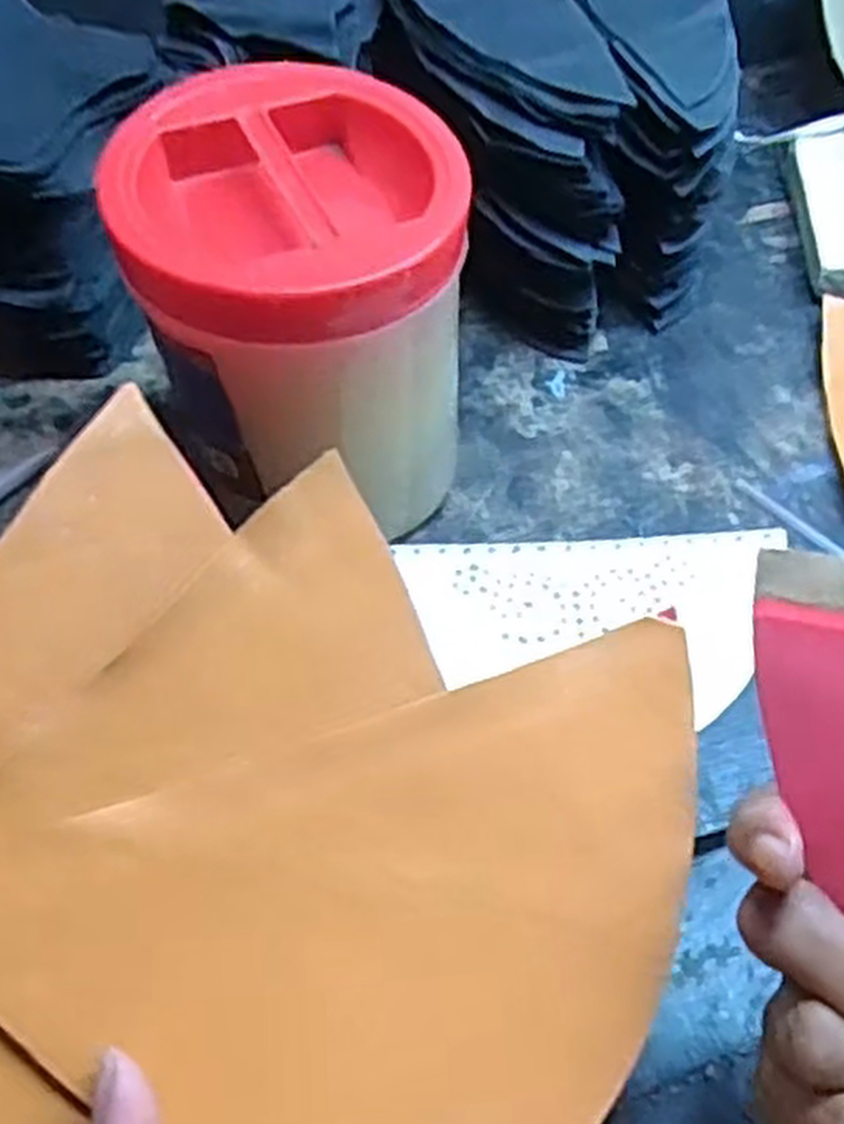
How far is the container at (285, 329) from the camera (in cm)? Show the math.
Edge pixels: (240, 64), (240, 517)
Real span: about 17.3 cm
Span in pixels = 517 - 64 = 453 px
Focal length: about 1060 px
Depth = focal length * real span / span in pixels = 1060 * 17.3 / 453 = 40.5 cm
